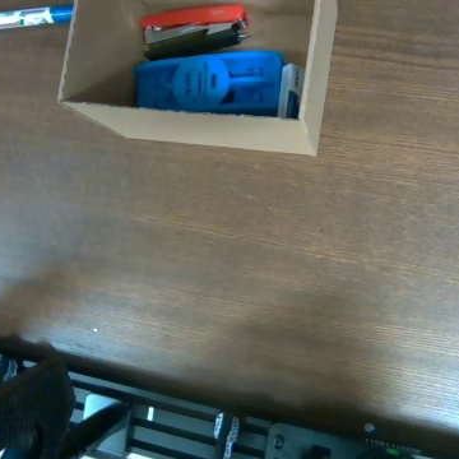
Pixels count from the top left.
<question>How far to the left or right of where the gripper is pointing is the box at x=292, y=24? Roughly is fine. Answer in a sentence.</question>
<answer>The off-center distance of the box at x=292, y=24 from the gripper centerline is 2 centimetres to the right.</answer>
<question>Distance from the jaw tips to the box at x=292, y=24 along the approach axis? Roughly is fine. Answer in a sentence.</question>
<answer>The approach depth from the fingertips to the box at x=292, y=24 is about 36 centimetres.</answer>
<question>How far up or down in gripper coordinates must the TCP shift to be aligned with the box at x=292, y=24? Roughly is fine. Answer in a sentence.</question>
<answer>The up/down move of the end effector in its own frame that lines it up with the box at x=292, y=24 is 8 centimetres up.</answer>
